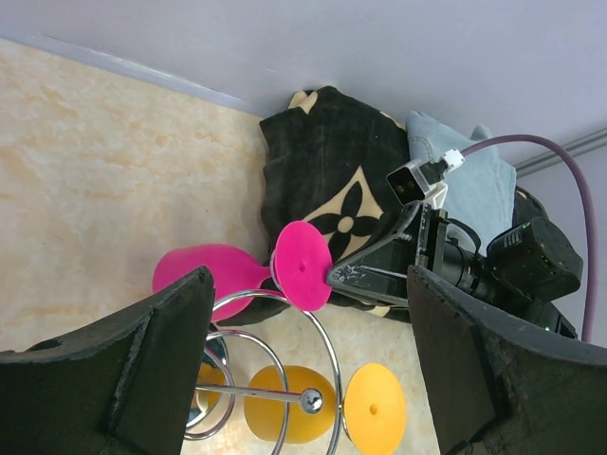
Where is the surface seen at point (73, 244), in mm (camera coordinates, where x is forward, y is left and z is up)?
(427, 273, -19)

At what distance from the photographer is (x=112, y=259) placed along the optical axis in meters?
0.447

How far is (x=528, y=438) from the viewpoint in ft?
0.226

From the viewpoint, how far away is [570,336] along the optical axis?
15.12 inches

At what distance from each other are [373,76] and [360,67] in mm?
32

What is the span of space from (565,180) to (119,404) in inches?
42.71

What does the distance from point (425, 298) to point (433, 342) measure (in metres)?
0.015

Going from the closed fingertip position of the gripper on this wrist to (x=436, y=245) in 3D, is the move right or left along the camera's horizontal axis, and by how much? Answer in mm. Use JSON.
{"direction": "right", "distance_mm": 114}

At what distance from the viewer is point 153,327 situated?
93mm

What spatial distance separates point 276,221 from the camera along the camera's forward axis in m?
0.516

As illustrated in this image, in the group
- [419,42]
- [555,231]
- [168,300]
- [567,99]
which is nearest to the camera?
[168,300]

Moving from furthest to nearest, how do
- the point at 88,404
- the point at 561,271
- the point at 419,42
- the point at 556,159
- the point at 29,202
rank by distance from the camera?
the point at 556,159 > the point at 419,42 > the point at 29,202 > the point at 561,271 > the point at 88,404

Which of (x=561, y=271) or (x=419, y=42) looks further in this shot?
(x=419, y=42)

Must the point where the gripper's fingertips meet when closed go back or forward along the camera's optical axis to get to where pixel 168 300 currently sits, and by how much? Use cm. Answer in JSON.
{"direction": "back", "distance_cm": 4.2}

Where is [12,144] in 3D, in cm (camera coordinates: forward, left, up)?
(41.9, 33.8, 9.6)

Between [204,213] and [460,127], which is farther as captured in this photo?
[460,127]

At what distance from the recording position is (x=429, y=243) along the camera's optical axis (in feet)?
1.114

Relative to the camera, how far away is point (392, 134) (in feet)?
1.854

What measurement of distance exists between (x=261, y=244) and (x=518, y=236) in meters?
0.365

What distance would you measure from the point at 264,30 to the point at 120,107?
224 mm

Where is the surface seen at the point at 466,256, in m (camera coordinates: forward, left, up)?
(0.349, -0.149, -0.027)

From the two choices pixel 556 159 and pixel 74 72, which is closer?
pixel 74 72

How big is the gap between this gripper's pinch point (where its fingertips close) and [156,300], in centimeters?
6.2

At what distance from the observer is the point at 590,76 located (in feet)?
2.167

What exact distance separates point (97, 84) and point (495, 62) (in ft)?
1.998

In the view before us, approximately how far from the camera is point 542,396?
6.2 centimetres

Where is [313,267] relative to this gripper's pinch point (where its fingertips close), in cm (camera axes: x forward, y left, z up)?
(16.4, -0.3, -1.4)
